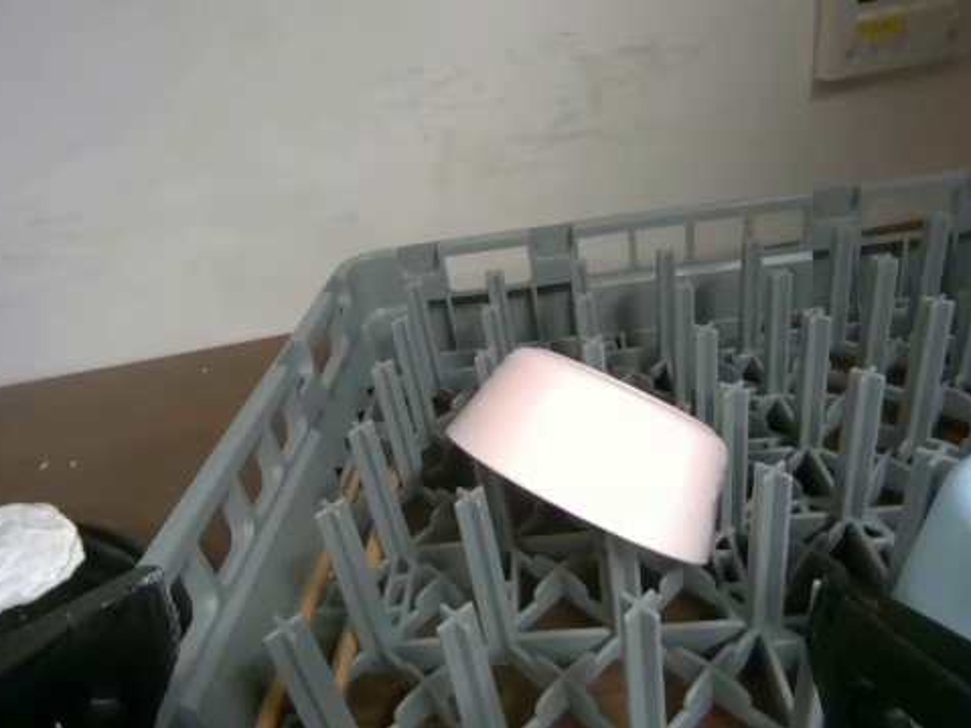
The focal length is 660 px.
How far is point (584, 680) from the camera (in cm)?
25.6
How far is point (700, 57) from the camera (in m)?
0.549
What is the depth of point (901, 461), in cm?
33.6
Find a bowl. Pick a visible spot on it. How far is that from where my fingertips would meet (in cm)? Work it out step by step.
Where the fingertips would meet: pixel (481, 604), depth: about 9.5 cm
Bowl: pixel (599, 447), depth: about 23.8 cm
Forward = object depth - fingertip depth = 23.8 - 9.5 = 14.3 cm
Right of the fingertips: about 4.2 cm
Down from the fingertips: about -0.4 cm
Distance = sqrt(forward^2 + right^2 + down^2) = sqrt(14.3^2 + 4.2^2 + (-0.4)^2) = 14.9 cm
